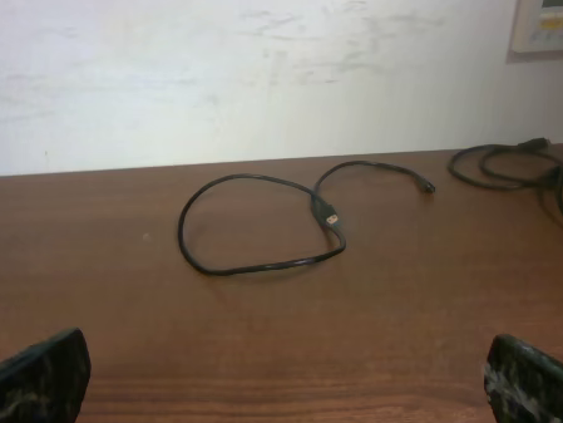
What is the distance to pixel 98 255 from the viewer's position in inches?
17.20

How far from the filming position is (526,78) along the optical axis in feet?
1.87

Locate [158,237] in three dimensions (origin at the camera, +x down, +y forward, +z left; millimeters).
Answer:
(29, 459, 137)

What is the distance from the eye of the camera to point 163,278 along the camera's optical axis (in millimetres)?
395

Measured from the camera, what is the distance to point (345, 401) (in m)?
0.27

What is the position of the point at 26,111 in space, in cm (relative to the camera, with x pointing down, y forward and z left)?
(-14.4, 58.7, 36.6)

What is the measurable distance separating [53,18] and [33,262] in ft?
1.05

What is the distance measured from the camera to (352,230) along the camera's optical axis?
1.466ft

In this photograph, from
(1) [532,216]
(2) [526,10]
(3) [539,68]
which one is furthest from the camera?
(3) [539,68]

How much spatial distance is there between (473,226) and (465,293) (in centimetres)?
11.5

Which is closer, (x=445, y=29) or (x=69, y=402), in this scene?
(x=69, y=402)

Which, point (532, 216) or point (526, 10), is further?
point (526, 10)

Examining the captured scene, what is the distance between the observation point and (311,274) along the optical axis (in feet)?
1.27

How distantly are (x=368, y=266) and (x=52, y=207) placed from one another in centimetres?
41.7

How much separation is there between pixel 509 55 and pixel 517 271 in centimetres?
34.3

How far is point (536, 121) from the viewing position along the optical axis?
1.975 feet

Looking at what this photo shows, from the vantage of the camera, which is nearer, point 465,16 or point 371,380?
point 371,380

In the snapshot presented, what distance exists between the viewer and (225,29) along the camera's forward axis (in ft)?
1.76

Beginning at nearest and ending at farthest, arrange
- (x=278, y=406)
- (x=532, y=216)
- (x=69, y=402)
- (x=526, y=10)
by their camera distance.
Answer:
1. (x=69, y=402)
2. (x=278, y=406)
3. (x=532, y=216)
4. (x=526, y=10)

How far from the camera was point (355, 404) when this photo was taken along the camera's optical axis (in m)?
0.27

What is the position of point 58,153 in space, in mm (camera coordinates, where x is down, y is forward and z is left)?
(-88, 620, 338)

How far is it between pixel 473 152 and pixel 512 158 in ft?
0.18

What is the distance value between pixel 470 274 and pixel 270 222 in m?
0.22
